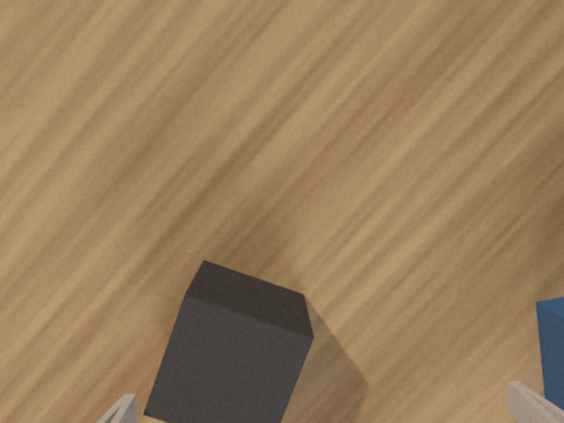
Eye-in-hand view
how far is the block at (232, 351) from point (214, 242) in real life approximately 3.6 cm
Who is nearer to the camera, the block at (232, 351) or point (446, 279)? the block at (232, 351)
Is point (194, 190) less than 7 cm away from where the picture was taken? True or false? false
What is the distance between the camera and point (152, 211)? approximately 12.7 cm
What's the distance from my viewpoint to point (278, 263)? approximately 13.0 cm
